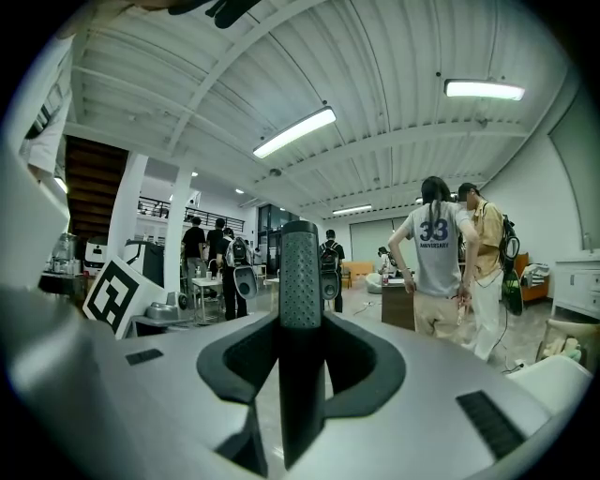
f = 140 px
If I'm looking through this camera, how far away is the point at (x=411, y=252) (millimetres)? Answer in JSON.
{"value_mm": 4256}
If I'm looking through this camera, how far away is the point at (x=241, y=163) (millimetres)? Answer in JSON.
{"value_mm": 2415}
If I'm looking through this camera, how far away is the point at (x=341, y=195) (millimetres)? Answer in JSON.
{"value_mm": 3952}
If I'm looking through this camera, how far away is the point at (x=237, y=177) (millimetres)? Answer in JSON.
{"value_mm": 2658}
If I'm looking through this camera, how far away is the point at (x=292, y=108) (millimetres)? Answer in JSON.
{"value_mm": 1392}
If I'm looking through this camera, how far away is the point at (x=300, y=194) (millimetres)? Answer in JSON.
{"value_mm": 3890}
